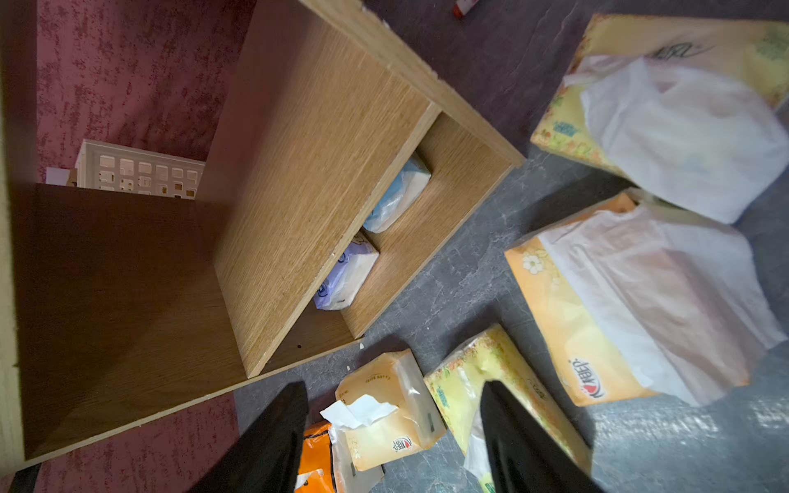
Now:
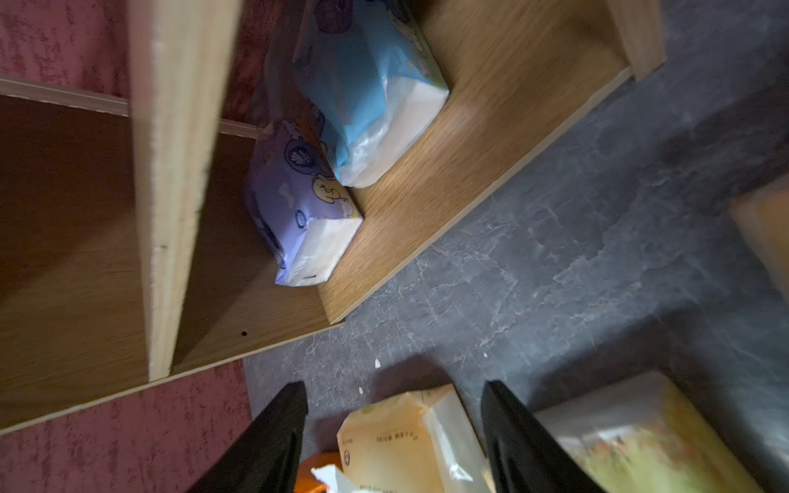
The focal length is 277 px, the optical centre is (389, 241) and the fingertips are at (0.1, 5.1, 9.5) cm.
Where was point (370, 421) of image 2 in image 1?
[360, 374]
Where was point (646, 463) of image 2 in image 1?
[481, 351]
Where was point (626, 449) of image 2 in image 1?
[476, 348]
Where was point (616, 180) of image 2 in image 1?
[481, 238]
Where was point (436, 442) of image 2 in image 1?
[400, 378]
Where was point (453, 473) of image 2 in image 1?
[409, 392]
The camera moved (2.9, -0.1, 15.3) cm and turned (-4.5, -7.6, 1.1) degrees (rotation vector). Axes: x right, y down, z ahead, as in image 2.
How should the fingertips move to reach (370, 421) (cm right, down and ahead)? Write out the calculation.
In image 1: (360, 374)
Lens distortion: small
Without the rotation = (360, 374) rotated by (4.5, 7.6, -1.1) degrees = (399, 348)
Shift in y = 348 - 421 = -73 px
Pixels from centre = 348 - 241 = 107 px
Depth = (focal length · move down - pixels from centre · move ahead) / shift = (277 · (-0.1) - 107 · 15.3) / (-73) = (-27.7 - 1637.1) / (-73) = -1664.8 / (-73) = 22.8 cm
Right of the camera ≈ -1.6 cm
Down from the camera ≈ 13.8 cm
Offset = (right, down, depth) - fingertips = (-1.6, 13.8, 22.8) - (0.1, 5.1, 9.5) = (-1.7, 8.7, 13.3) cm
Between the fingers? no
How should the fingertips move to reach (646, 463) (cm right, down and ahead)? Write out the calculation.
In image 1: (481, 351)
Lens distortion: small
Without the rotation = (481, 351) rotated by (4.5, 7.6, -1.1) degrees = (523, 330)
Shift in y = 330 - 463 = -133 px
Pixels from centre = 330 - 241 = 89 px
Depth = (focal length · move down - pixels from centre · move ahead) / shift = (277 · (-0.1) - 89 · 15.3) / (-133) = (-27.7 - 1361.7) / (-133) = -1389.4 / (-133) = 10.4 cm
Right of the camera ≈ 9.7 cm
Down from the camera ≈ 7.8 cm
Offset = (right, down, depth) - fingertips = (9.7, 7.8, 10.4) - (0.1, 5.1, 9.5) = (9.6, 2.7, 0.9) cm
Between the fingers? no
